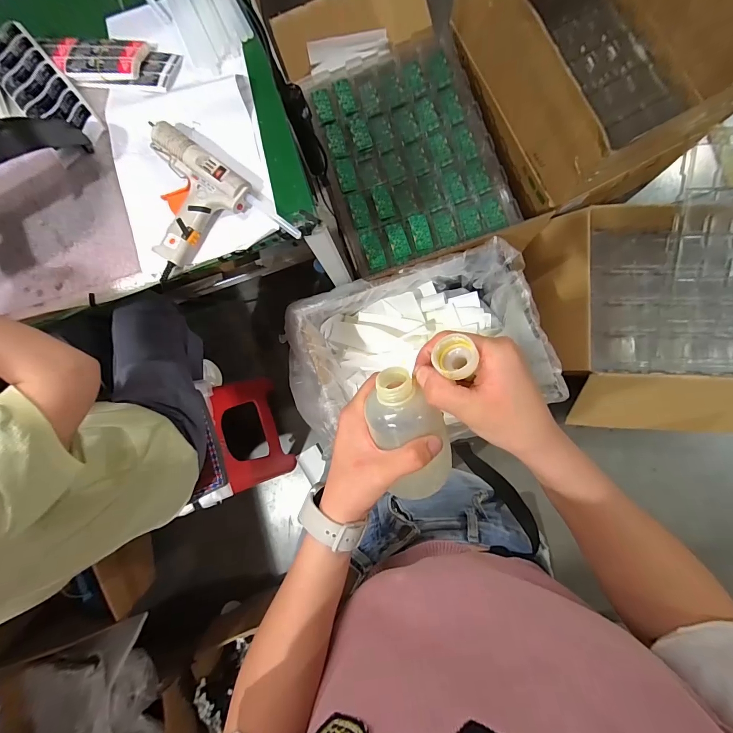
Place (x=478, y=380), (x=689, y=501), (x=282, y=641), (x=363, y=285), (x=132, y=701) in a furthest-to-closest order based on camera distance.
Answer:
1. (x=689, y=501)
2. (x=132, y=701)
3. (x=363, y=285)
4. (x=282, y=641)
5. (x=478, y=380)

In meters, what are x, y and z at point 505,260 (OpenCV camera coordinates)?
(0.312, -0.239, 0.807)

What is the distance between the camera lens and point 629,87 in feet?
3.529

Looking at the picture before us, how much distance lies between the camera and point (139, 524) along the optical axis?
668 millimetres

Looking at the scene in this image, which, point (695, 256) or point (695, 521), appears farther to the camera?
point (695, 521)

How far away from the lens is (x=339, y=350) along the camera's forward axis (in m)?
1.052

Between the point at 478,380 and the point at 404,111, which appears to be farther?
the point at 404,111

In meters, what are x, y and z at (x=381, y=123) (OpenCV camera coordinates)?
(0.043, -0.698, 1.033)

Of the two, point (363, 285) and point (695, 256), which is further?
point (695, 256)

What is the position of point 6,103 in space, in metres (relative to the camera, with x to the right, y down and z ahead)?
(-0.578, -0.423, 0.577)

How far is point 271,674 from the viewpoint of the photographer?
288 millimetres

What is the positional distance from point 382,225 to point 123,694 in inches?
57.54

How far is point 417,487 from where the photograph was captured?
11.73 inches

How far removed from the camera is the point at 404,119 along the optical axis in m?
1.026

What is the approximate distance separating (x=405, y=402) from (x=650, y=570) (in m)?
0.209

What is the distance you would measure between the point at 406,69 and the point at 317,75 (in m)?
0.261

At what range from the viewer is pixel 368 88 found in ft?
3.403

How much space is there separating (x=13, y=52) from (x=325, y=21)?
84.6 cm

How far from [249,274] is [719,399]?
1597 millimetres

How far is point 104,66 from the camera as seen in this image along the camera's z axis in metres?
0.558

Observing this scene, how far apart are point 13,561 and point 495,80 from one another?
149.1 cm

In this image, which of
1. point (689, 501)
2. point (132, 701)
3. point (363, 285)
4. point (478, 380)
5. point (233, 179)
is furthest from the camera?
point (689, 501)

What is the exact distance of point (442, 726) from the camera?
0.181 m
